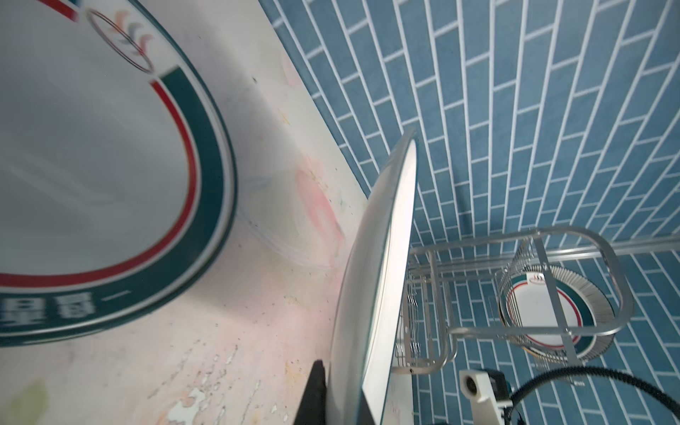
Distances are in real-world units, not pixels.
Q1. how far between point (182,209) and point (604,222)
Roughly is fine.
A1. I'd say 40 inches.

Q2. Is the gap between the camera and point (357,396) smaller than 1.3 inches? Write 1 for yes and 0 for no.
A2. 0

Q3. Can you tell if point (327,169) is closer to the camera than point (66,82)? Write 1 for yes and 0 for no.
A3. 0

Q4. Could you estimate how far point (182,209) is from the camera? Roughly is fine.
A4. Approximately 7 inches.

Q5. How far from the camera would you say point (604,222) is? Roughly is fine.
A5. The camera is 27 inches from point (604,222).

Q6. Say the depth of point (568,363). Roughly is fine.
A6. That's 14 inches.

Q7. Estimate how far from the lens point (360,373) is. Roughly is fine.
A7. Close to 3 inches.

